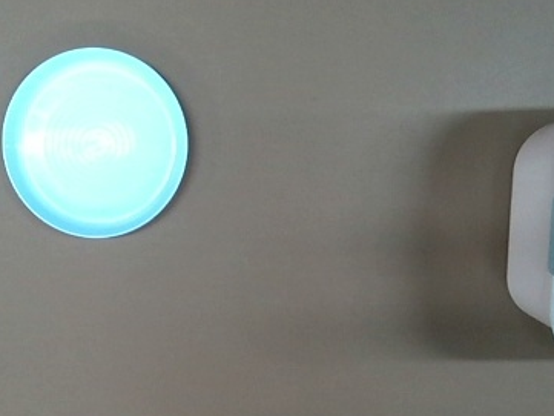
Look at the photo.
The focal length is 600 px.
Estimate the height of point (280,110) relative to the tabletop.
0.0 cm

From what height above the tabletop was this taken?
61.7 cm

